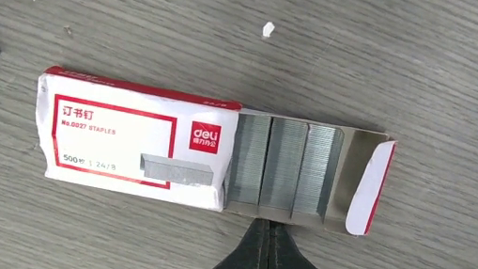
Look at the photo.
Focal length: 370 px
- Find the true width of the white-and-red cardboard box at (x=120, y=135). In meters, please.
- Around 0.039 m
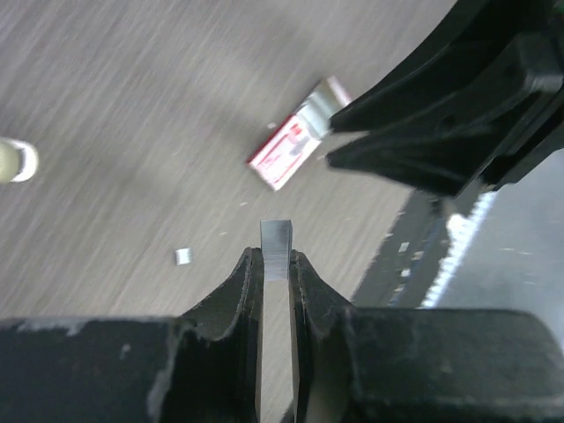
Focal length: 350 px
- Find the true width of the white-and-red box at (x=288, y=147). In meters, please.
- Around 0.041 m
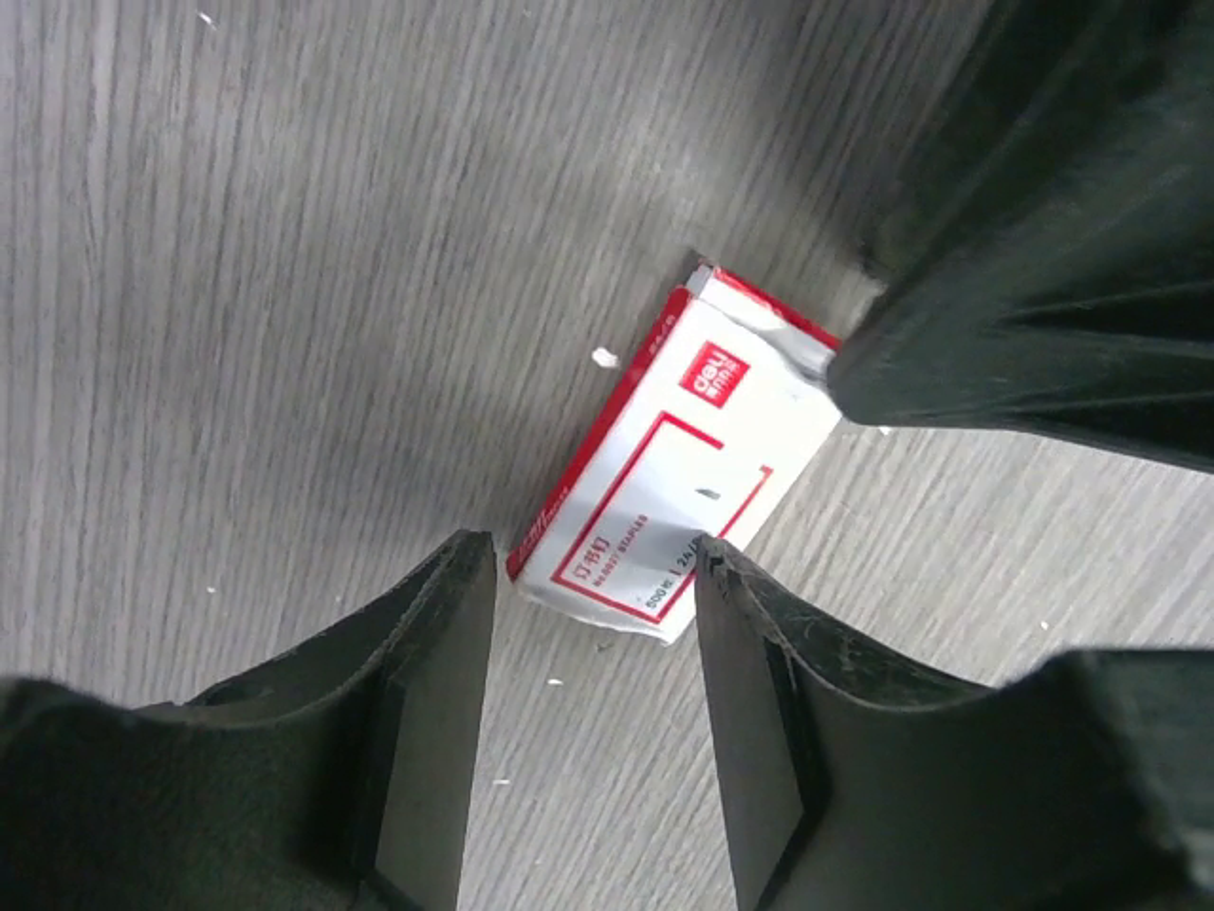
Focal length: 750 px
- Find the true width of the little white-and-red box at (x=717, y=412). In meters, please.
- Around 0.039 m
